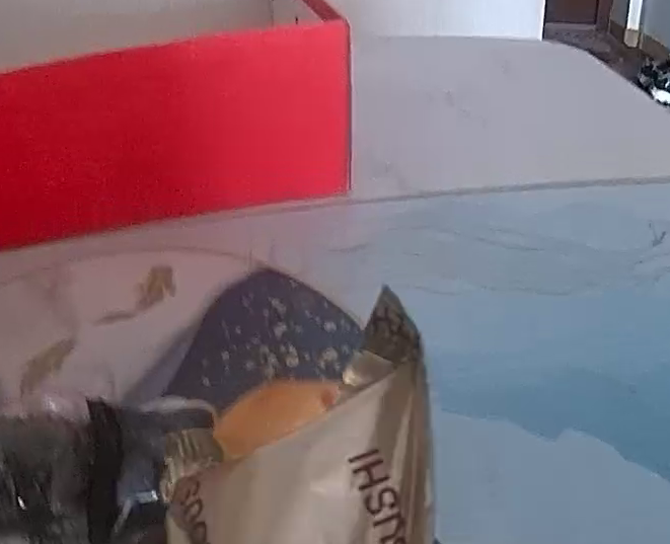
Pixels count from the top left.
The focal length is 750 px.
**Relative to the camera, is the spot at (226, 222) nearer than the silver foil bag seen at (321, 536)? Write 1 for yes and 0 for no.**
0

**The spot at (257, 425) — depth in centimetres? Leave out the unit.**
10.7

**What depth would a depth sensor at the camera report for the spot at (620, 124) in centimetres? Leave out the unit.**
54.3

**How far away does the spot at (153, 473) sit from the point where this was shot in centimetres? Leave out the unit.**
23.3

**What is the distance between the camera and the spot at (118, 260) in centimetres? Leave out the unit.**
39.1

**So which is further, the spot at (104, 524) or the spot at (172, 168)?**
spot at (172, 168)

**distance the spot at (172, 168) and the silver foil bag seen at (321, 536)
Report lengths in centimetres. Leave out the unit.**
32.2

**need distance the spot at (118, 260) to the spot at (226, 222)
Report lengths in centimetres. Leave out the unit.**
6.5

